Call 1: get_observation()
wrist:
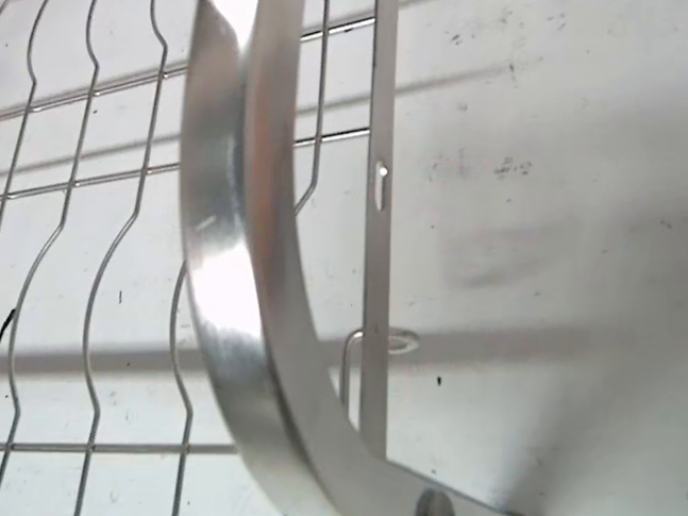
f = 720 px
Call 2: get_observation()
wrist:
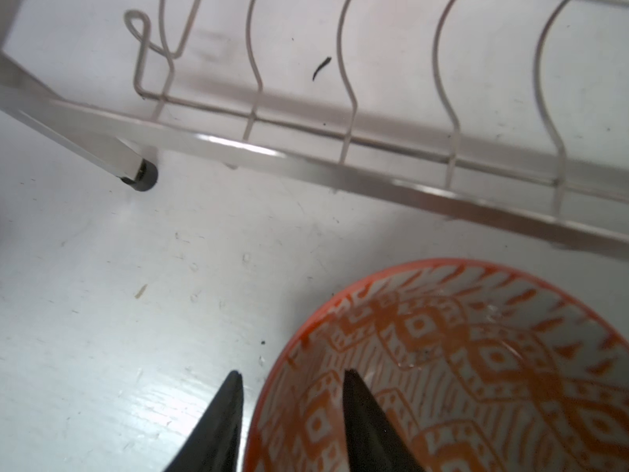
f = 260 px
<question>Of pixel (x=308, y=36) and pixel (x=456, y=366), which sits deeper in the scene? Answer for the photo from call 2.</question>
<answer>pixel (x=308, y=36)</answer>
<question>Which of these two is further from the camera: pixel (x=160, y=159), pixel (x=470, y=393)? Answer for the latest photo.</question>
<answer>pixel (x=160, y=159)</answer>
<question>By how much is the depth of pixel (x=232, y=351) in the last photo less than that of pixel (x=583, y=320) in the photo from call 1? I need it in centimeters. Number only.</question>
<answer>9</answer>
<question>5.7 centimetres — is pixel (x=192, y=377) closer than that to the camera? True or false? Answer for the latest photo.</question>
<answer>false</answer>
